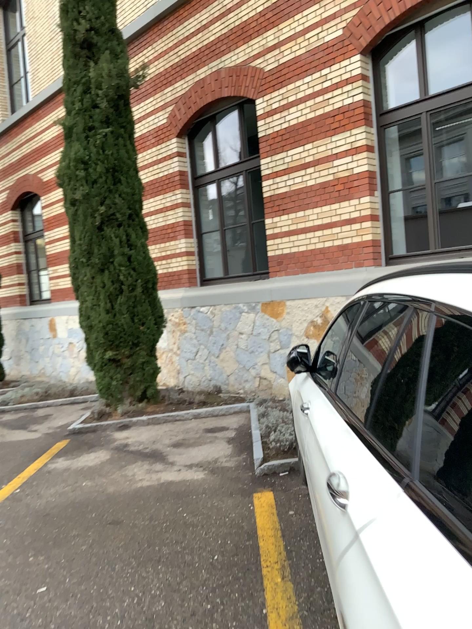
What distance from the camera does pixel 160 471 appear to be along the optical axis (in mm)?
4637

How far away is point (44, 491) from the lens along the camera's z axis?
4.45 metres

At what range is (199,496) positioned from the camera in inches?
156

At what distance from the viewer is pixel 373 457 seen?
130cm

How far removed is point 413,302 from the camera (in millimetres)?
1372

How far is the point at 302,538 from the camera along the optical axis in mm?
3139

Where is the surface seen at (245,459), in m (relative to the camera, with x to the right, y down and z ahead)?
(0.10, 1.38, 4.77)

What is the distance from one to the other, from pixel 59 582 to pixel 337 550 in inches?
83.3

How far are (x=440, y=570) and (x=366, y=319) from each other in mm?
1158

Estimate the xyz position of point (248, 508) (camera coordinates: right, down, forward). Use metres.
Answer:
(0.09, 1.39, 3.63)

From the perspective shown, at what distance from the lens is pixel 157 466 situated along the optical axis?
15.7 ft

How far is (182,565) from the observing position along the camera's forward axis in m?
2.94

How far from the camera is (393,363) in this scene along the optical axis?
4.51ft

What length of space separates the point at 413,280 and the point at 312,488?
85cm

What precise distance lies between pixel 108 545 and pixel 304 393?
1746 mm

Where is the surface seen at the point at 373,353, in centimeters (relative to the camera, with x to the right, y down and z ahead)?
(45, 15, 169)

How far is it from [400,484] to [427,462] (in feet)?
0.33
